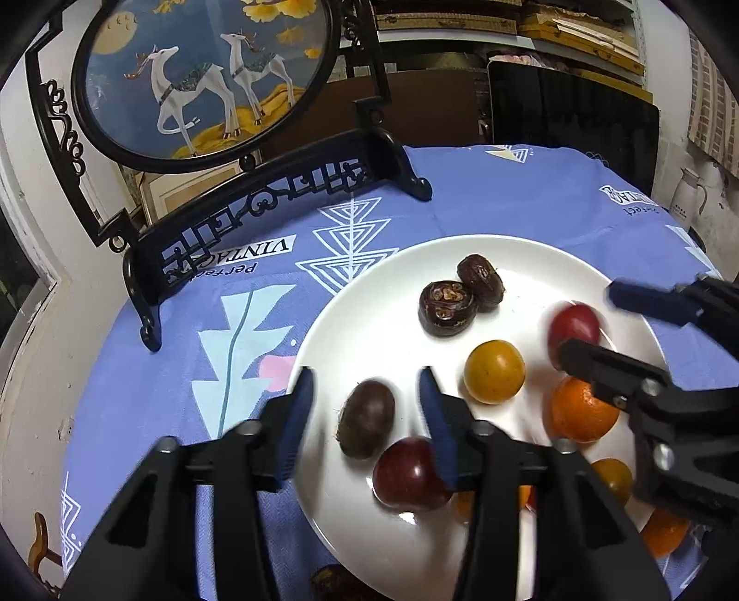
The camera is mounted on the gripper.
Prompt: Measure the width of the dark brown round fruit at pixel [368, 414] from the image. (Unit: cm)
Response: Close to 2.6 cm.

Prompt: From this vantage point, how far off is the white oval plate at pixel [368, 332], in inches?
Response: Approximately 7.6 in.

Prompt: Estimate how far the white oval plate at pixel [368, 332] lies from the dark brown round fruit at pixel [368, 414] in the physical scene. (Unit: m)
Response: About 0.072 m, straight-line.

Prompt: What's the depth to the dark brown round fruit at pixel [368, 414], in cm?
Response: Its depth is about 13.0 cm.

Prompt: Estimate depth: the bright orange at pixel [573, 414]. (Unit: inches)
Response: It's roughly 4.3 in from the lens.

